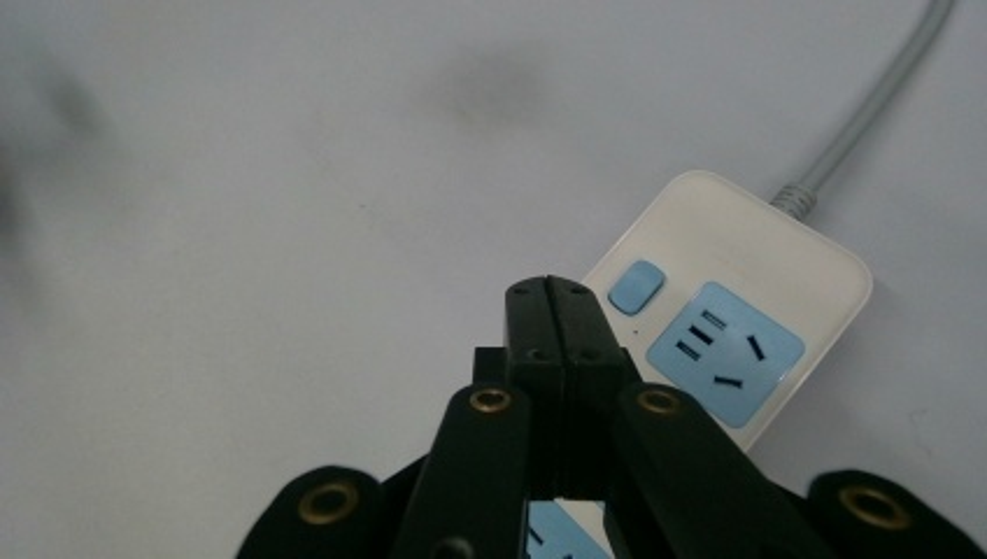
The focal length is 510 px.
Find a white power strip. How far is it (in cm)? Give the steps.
Position in the image: (732, 292)
Edges: (634, 227), (811, 367)
Span in pixels = sqrt((811 - 634)^2 + (367 - 227)^2) = 226 px
Real span ≈ 6.7 cm
Distance from the camera = focal length * real span / span in pixels = 510 * 6.7 / 226 = 15.1 cm
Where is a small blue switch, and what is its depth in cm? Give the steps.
Position in the image: (638, 285)
Edges: (616, 307), (656, 267)
Span in pixels = sqrt((656 - 616)^2 + (307 - 267)^2) = 57 px
Real span ≈ 1.8 cm
Distance from the camera = focal length * real span / span in pixels = 510 * 1.8 / 57 = 16.1 cm
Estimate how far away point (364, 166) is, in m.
0.243
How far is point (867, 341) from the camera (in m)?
0.164
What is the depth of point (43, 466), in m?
0.232
